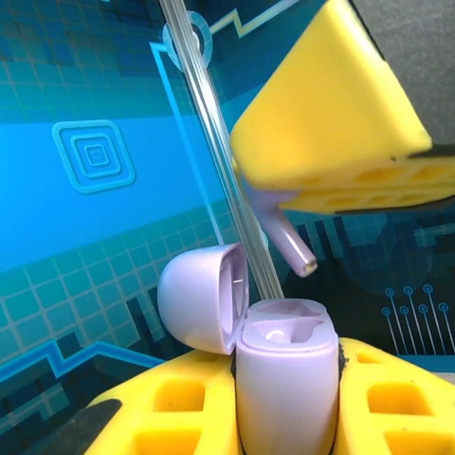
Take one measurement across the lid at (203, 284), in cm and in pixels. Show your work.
True span ≈ 2.1 cm
Edges: (203, 248), (203, 350)
Span in pixels = 350 - 248 = 102 px
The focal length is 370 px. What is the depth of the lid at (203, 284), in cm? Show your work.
Distance from the camera = focal length · true span / span in pixels = 370 · 2.1 / 102 = 7.6 cm
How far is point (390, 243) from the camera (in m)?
0.693
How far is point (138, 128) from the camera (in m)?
0.674
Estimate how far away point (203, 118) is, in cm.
79.2
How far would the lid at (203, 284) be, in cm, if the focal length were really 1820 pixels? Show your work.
Distance from the camera = focal length · true span / span in pixels = 1820 · 2.1 / 102 = 37.5 cm
